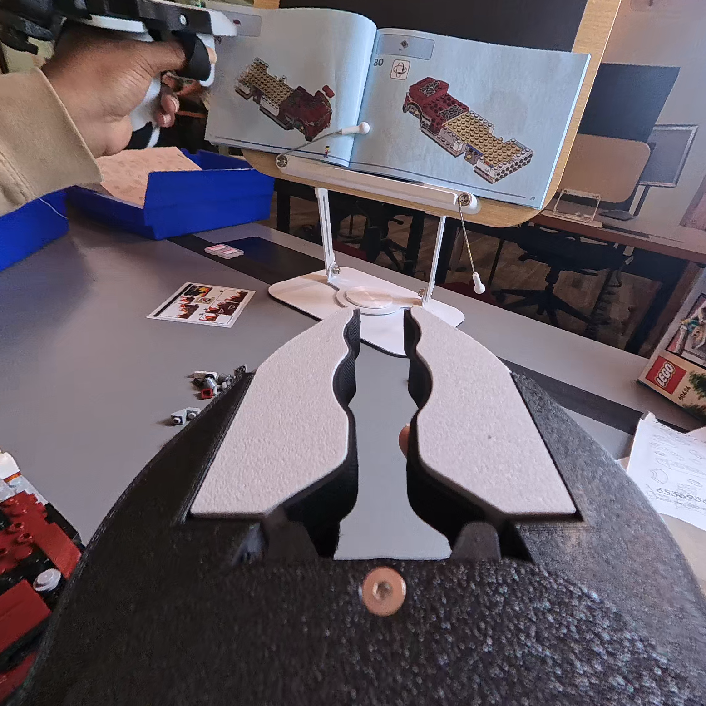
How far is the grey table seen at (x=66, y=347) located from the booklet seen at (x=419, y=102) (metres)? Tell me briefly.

Roughly 0.380 m in a straight line.

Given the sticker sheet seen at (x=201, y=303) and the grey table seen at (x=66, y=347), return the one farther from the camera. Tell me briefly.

That would be the sticker sheet.

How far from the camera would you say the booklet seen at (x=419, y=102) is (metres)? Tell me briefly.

The camera is 0.321 m from the booklet seen at (x=419, y=102).

